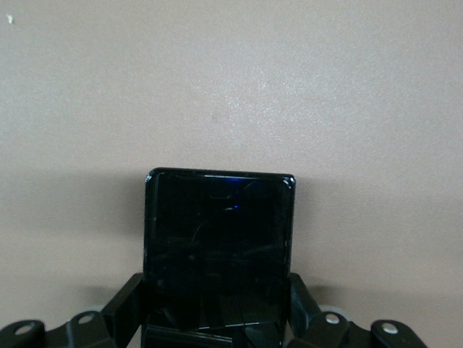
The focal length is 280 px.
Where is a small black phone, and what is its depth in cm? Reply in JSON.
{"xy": [219, 226], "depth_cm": 12.9}
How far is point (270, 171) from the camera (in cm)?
14.0
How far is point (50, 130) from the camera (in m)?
0.139
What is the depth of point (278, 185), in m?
0.126
